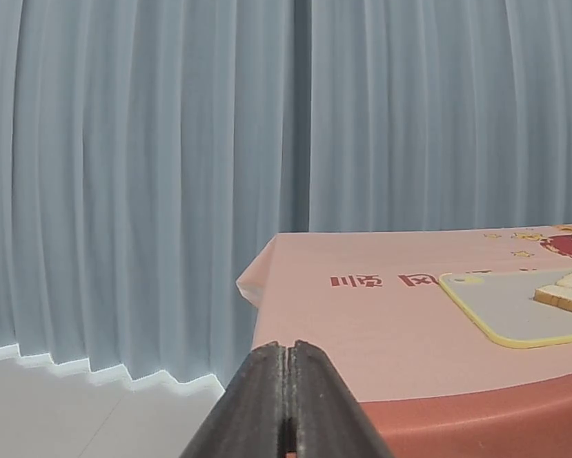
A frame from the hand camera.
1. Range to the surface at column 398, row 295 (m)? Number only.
0.414
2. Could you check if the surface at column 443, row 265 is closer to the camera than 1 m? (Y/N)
Y.
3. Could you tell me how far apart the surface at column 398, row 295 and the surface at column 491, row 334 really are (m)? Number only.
0.129
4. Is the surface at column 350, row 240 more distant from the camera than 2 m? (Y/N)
N.
